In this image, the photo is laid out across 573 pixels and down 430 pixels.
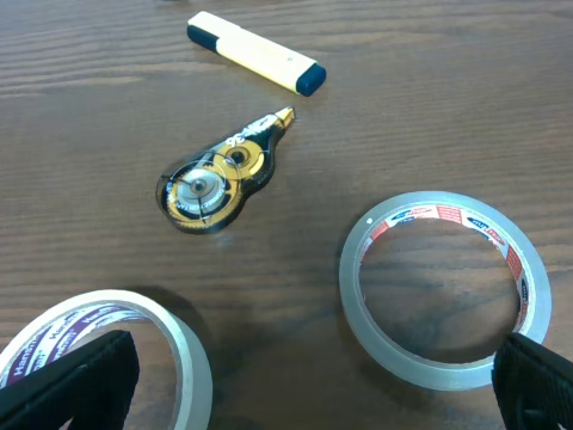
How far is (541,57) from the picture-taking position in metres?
0.25

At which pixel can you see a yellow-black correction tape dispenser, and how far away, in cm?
[215,179], 22.0 cm

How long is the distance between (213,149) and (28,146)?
136 millimetres

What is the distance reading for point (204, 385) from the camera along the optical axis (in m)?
0.17

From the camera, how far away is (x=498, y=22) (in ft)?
0.89

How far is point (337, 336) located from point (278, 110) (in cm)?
14.9

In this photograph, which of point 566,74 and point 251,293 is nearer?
point 251,293

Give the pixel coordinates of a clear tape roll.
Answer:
(447, 287)

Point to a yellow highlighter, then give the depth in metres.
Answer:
[256,54], 0.267 metres

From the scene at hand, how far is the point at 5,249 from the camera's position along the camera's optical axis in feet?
0.75

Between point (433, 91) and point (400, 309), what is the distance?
147 millimetres

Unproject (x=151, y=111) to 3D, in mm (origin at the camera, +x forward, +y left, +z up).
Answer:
(271, 92, 71)

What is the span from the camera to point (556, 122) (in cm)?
22.0

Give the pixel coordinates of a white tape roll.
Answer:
[192, 368]

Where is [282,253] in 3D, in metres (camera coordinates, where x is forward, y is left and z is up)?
(0.204, 0.002, -0.020)

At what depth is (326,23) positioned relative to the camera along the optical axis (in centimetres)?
29.5

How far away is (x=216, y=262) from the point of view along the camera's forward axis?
20.7 centimetres

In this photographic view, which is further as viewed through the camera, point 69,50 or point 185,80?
point 69,50

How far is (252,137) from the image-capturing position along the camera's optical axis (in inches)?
9.10

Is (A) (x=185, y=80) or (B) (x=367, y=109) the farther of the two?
(A) (x=185, y=80)

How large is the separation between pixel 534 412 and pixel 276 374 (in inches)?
4.58
